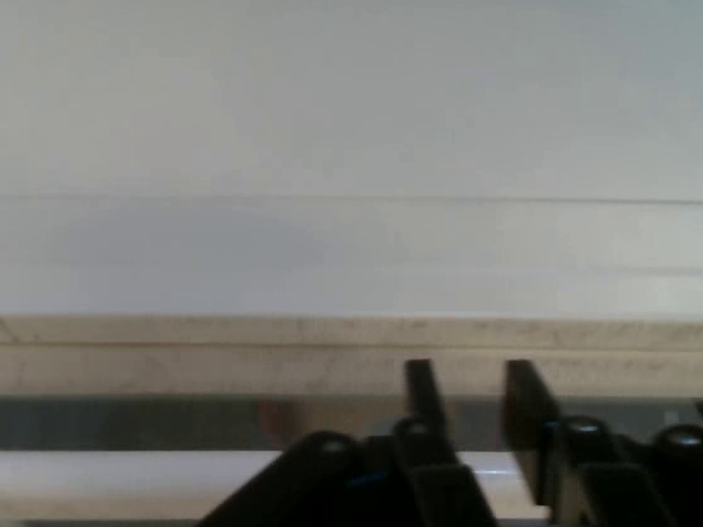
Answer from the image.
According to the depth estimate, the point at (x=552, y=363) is 283 mm from the camera.
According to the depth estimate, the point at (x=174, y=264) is 270 mm from the camera.
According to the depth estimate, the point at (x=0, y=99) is 320 mm from the camera.
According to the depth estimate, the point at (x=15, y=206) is 283 mm from the camera.
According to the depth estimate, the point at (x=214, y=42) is 354 mm from the camera.
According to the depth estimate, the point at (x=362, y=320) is 263 mm from the camera.
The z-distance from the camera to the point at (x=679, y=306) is 273 mm.
